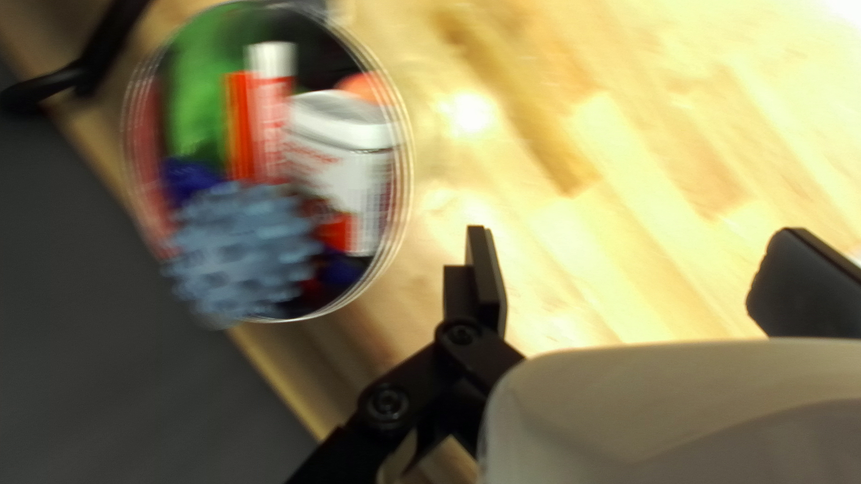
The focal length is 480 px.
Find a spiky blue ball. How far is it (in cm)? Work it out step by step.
Pixel: (240, 250)
Endpoints: (187, 202), (294, 298)
Size in pixels = √((294 − 187)² + (298 − 202)²) = 144 px
True size ≈ 7.6 cm
Depth = focal length × true size ÷ size in pixels = 480 × 7.6 ÷ 144 = 25.3 cm
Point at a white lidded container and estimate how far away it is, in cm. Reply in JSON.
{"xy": [346, 143], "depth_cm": 25.6}
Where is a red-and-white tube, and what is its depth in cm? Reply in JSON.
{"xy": [269, 113], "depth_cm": 27.9}
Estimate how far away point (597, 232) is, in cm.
38.7
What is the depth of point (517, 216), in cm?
40.2
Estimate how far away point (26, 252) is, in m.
0.43
